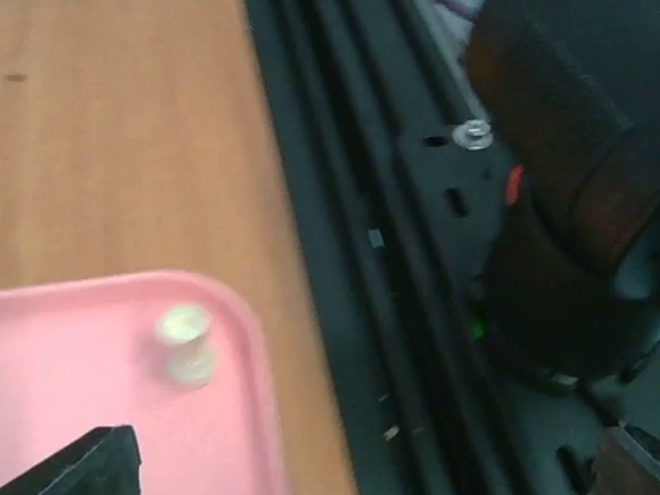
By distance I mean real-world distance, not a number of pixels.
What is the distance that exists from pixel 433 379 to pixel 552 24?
0.433 feet

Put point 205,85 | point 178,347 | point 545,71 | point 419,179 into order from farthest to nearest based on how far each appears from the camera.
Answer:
point 205,85 > point 419,179 > point 178,347 > point 545,71

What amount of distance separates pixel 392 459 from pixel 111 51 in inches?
9.18

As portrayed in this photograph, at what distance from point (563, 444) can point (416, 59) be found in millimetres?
207

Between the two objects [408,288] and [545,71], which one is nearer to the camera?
[545,71]

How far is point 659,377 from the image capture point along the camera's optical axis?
0.713 feet

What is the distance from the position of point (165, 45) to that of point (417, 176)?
0.15 m

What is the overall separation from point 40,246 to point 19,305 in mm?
33

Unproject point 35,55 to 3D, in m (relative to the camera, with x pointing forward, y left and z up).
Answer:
(0.303, 0.140, 0.092)

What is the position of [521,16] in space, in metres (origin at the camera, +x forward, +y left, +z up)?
(0.133, -0.042, 0.050)

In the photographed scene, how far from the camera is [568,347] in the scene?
0.624 feet

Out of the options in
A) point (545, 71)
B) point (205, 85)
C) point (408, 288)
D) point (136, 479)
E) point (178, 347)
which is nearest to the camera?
point (136, 479)

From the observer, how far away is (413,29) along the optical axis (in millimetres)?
337

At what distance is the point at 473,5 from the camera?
35.6 centimetres

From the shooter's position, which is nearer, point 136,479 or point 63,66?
point 136,479

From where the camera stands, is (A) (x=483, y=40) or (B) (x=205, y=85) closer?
(A) (x=483, y=40)

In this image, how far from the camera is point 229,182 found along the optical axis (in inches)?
10.38

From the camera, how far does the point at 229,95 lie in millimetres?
297

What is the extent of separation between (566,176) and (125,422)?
0.15m

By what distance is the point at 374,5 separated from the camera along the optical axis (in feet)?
1.14

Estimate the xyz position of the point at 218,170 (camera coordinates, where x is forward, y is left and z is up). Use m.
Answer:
(0.267, 0.047, 0.033)

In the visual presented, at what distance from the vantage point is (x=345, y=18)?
344mm

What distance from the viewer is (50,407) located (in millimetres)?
199
